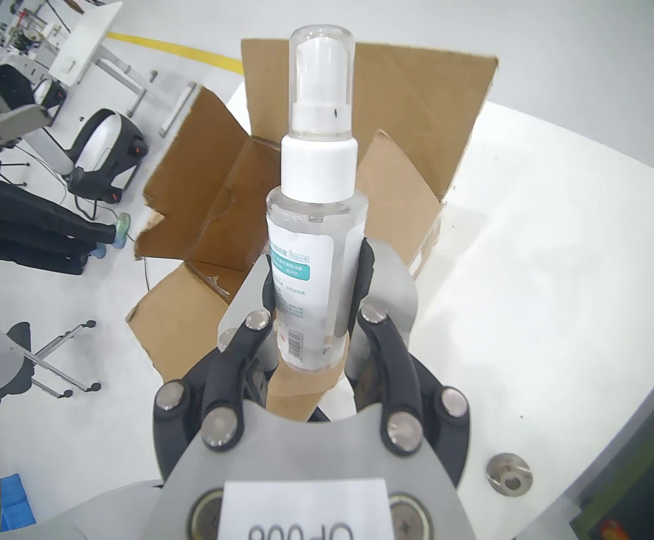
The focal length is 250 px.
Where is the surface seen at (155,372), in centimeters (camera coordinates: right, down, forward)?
(-97.8, 67.1, 148.8)

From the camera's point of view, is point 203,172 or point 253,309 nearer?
point 253,309

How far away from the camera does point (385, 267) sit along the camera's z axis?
98 millimetres

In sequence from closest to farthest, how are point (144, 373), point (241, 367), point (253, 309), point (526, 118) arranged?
point (241, 367), point (253, 309), point (526, 118), point (144, 373)

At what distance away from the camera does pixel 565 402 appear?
284 millimetres

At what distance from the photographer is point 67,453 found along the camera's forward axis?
5.418 ft

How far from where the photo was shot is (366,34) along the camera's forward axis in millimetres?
1222

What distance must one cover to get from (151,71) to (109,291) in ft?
6.59

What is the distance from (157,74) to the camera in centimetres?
208.5

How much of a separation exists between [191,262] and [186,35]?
2721 millimetres

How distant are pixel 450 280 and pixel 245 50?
42.8cm

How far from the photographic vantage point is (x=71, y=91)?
3158 millimetres

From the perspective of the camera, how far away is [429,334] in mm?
372

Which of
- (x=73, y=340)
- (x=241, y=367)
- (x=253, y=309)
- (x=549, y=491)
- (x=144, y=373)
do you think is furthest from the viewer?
(x=73, y=340)

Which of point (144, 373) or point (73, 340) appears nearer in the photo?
point (144, 373)

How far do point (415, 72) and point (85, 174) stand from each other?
2315mm

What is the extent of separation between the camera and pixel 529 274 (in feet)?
1.07

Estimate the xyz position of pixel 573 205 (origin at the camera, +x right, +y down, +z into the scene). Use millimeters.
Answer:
(364, -82, 312)

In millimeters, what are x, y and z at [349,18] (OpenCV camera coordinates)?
(202, -1376, 1287)

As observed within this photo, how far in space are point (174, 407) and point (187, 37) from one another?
297.1cm

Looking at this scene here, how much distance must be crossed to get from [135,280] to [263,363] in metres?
2.08

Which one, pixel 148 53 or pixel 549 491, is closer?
pixel 549 491

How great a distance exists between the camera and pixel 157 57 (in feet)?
7.06
